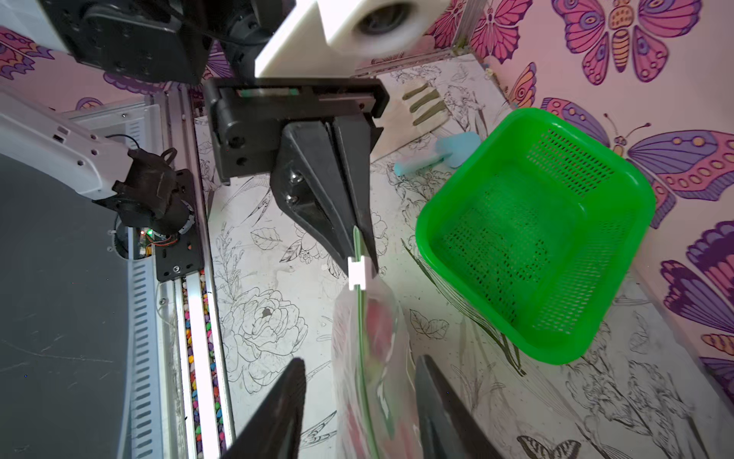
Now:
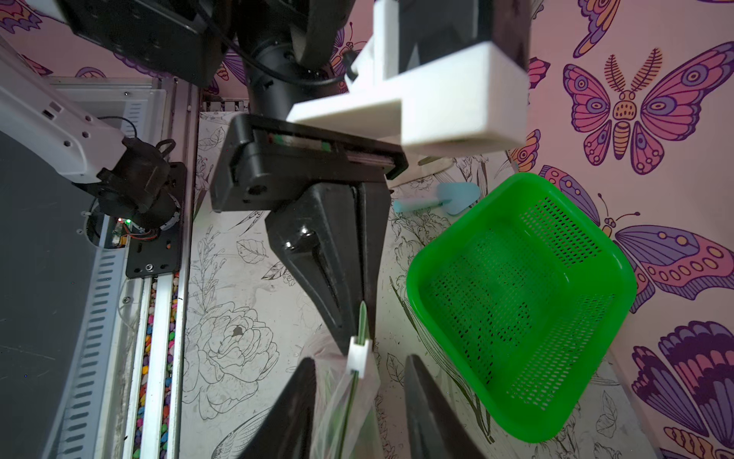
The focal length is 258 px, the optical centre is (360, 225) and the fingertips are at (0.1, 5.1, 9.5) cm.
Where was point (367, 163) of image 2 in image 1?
[340, 100]
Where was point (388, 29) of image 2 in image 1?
out of view
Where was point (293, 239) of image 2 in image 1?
[289, 189]
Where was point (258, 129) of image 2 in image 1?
[224, 87]
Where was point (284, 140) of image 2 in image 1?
[251, 93]
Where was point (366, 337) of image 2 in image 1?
[363, 254]
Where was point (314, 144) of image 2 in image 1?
[281, 92]
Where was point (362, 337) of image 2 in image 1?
[359, 254]
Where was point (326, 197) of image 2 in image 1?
[298, 134]
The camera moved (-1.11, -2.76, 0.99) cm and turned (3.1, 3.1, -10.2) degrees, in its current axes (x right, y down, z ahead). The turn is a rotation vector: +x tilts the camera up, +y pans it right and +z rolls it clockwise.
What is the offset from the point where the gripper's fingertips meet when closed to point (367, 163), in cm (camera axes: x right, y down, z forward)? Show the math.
In image 1: (340, 100)
Lens distortion: small, but non-square pixels can throw off triangulation
Depth by eye ≈ 14.1 cm
Right of the camera ≈ 0.4 cm
Down from the camera ≈ -3.2 cm
From the fingertips = (right, down, depth) − fingertips = (0.4, -3.2, 14.1) − (0.1, 5.1, 9.5) = (0.3, -8.3, 4.6) cm
Between the fingers? no
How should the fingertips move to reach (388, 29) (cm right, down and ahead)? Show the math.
In image 1: out of view, so can't triangulate
Depth by eye ≈ 7.8 cm
Right of the camera ≈ 0.8 cm
Down from the camera ≈ -5.5 cm
From the fingertips = (right, down, depth) − fingertips = (0.8, -5.5, 7.8) − (0.1, 5.1, 9.5) = (0.7, -10.6, -1.7) cm
Between the fingers? no
